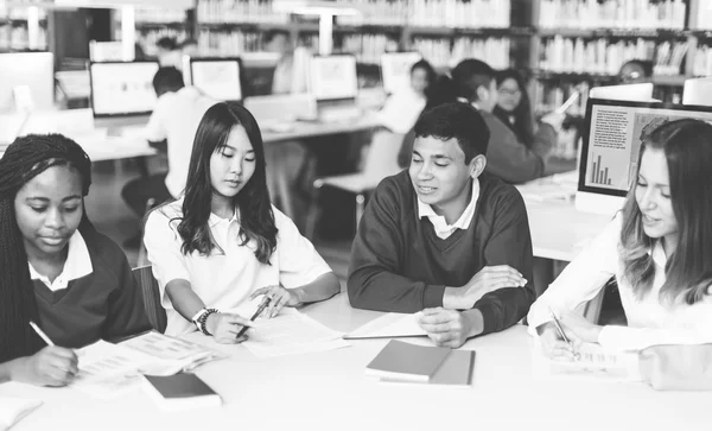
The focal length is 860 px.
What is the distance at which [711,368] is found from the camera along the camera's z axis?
1535mm

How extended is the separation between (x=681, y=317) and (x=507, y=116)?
8.42ft

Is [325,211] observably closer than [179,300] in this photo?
No

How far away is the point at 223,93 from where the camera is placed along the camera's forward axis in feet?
18.0

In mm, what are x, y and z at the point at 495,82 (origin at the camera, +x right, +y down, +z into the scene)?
(705, -672, 4324)

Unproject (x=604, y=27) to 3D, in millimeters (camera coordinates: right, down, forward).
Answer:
(1926, -1453, 6629)

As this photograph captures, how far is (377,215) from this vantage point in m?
2.12

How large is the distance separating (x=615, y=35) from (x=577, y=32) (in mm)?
304

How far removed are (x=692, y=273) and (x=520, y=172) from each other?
2.25 metres

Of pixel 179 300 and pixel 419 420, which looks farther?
pixel 179 300

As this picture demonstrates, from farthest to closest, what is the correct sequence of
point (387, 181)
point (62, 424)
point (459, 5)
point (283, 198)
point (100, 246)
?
point (459, 5) → point (283, 198) → point (387, 181) → point (100, 246) → point (62, 424)

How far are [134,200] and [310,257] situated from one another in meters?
2.35

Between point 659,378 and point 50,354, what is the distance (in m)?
1.06

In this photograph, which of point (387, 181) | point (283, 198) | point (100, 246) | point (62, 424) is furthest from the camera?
point (283, 198)

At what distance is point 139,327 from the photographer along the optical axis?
1816 millimetres

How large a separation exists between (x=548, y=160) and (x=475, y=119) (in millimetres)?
3699

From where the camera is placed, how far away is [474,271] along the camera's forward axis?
6.92 feet

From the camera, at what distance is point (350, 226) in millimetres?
5371

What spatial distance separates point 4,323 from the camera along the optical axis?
158cm

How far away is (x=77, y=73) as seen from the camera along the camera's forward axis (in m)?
7.29

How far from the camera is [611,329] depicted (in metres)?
1.73

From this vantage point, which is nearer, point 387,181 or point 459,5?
point 387,181

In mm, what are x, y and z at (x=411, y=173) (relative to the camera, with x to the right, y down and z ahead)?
(135, -102, 2098)
